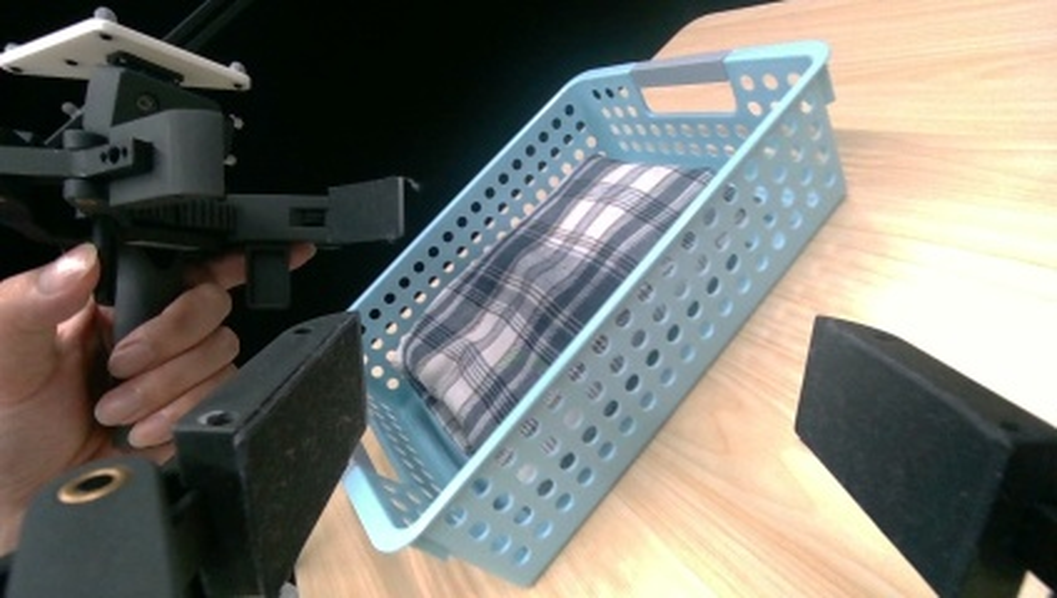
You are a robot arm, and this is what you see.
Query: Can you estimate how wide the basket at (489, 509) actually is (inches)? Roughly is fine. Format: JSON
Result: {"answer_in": 12}
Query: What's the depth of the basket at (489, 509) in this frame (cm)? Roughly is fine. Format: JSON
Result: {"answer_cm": 22}
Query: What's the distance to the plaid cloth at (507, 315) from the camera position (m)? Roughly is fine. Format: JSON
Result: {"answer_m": 0.31}
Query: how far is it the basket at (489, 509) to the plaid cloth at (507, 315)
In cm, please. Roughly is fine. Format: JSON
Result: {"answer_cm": 12}
